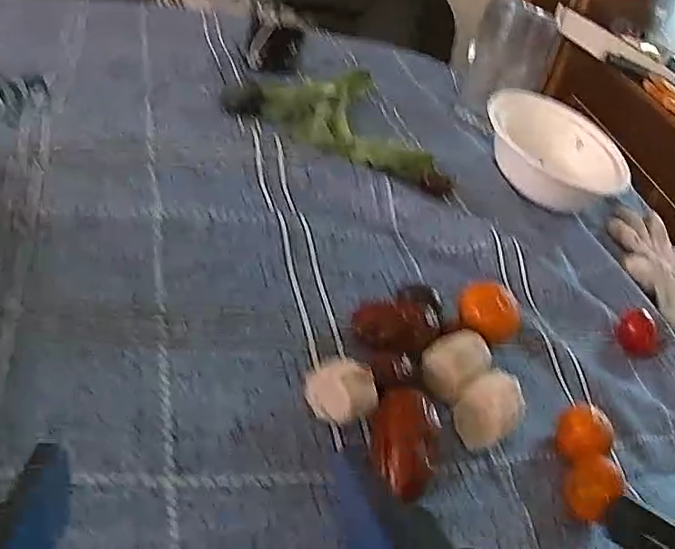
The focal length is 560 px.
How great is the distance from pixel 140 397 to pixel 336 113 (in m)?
0.331

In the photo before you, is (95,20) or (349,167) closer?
(349,167)

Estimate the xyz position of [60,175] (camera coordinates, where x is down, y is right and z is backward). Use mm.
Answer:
(-61, -159, -296)

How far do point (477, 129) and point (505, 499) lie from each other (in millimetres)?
420

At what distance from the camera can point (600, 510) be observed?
0.221 m

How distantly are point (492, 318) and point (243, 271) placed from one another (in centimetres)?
13.5

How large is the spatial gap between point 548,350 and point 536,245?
0.113 m

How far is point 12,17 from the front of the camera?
0.481 meters

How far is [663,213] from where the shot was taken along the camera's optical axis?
81.3 centimetres

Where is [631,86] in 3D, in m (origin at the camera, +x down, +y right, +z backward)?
(-0.349, 0.572, -0.911)

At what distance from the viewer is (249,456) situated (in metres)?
0.206

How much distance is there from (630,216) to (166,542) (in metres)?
0.502

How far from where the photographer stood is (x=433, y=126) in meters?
0.534

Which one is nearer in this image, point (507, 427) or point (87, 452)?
point (87, 452)

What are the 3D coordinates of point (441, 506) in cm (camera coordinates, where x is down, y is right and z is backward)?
(9.4, 4.7, -21.6)

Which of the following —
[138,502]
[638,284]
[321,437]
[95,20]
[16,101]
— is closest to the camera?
[138,502]

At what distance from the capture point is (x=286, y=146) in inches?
14.63

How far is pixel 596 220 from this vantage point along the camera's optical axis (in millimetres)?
507

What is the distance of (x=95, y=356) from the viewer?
216 millimetres

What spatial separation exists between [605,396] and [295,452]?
0.669 ft

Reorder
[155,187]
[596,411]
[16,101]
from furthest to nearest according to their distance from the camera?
[16,101] > [155,187] > [596,411]

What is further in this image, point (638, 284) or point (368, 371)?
point (638, 284)

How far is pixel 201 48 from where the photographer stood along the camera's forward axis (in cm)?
52.6
